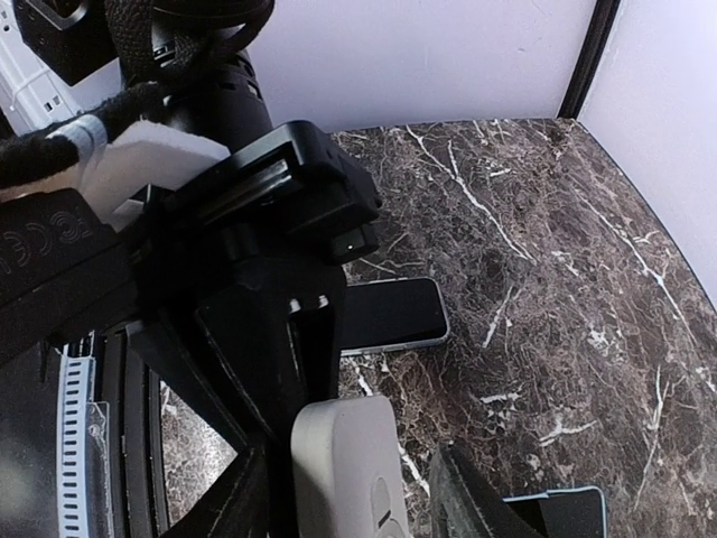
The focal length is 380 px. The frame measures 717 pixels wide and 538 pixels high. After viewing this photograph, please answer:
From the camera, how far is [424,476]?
0.248 ft

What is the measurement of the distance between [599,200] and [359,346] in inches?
16.61

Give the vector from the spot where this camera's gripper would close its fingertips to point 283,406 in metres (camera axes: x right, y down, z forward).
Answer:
(-0.018, -0.015, 0.005)

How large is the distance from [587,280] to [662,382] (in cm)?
15.6

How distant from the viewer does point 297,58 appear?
0.484 metres

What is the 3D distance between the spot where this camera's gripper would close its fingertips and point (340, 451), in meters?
0.005

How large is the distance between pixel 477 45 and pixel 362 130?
0.784 feet

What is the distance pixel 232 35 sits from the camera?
11.1 centimetres

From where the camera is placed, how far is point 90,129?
0.179 feet

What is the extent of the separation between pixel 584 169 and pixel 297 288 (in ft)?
1.925

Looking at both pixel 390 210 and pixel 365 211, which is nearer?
pixel 365 211

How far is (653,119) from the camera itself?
0.451 meters

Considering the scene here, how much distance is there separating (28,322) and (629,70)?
2.487 ft

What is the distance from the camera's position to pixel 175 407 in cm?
32.1

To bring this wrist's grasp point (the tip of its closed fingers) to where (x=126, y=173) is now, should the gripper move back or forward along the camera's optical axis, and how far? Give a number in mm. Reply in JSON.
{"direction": "back", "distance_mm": 19}

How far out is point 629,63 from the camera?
0.463 m

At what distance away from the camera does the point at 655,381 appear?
1.059 ft

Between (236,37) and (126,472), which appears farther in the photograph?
(126,472)

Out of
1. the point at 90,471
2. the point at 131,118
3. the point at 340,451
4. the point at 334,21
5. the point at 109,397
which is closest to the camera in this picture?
the point at 131,118

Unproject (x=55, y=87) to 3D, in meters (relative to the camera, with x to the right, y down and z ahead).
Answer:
(-0.265, -0.165, 0.250)

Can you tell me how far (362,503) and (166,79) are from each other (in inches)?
5.63

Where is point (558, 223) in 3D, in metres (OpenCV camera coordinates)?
(0.276, -0.061, 0.450)

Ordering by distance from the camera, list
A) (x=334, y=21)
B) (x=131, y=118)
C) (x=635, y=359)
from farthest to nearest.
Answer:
(x=334, y=21) > (x=635, y=359) > (x=131, y=118)

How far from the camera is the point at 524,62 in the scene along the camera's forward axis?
55.0 cm

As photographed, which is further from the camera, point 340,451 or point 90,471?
point 90,471

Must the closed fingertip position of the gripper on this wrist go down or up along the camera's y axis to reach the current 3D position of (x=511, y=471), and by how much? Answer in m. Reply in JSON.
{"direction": "down", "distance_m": 0.126}

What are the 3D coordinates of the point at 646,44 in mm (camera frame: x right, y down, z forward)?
(481, -363, 411)
